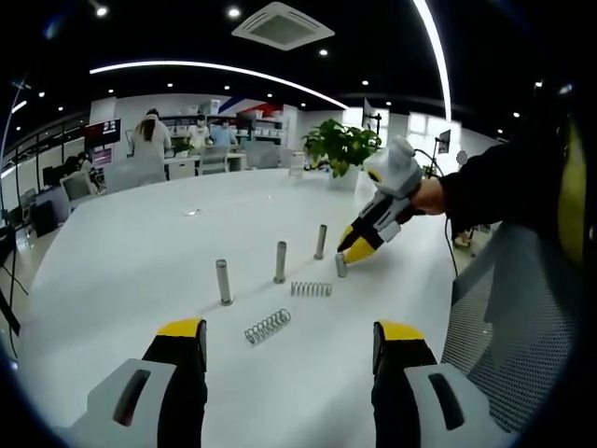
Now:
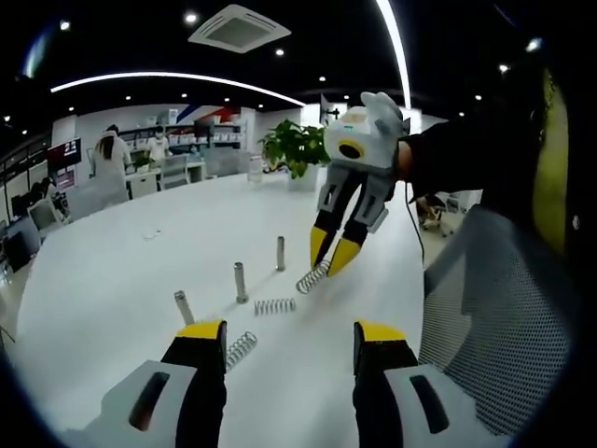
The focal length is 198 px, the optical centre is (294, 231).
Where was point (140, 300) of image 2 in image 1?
[174, 268]
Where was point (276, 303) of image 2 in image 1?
[313, 286]
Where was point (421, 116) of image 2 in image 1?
[460, 129]
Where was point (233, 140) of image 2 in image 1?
[274, 136]
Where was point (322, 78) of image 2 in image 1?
[365, 82]
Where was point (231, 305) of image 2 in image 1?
[268, 284]
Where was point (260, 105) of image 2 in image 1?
[303, 104]
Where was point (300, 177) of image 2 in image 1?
[341, 177]
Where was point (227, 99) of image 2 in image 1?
[269, 95]
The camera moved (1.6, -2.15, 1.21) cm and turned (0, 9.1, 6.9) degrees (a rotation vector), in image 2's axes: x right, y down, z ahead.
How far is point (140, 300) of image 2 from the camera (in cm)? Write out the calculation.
Match in image 1: (174, 268)
Lens distortion: too large to triangulate
Estimated depth ≈ 21.6 cm
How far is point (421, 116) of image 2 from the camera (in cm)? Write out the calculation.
Match in image 1: (460, 129)
Lens distortion: too large to triangulate
Estimated depth ≈ 360.5 cm
